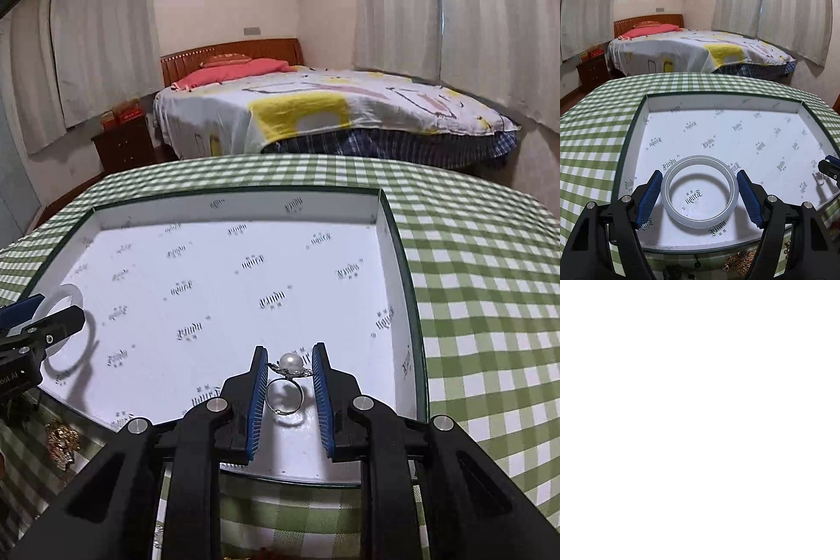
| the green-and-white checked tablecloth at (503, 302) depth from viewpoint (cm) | 15.3 |
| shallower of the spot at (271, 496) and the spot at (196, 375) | spot at (271, 496) |
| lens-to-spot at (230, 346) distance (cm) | 15.6 |
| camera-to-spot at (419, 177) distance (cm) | 33.1 |
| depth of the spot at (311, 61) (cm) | 191.4 |
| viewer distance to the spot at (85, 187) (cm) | 183.8 |
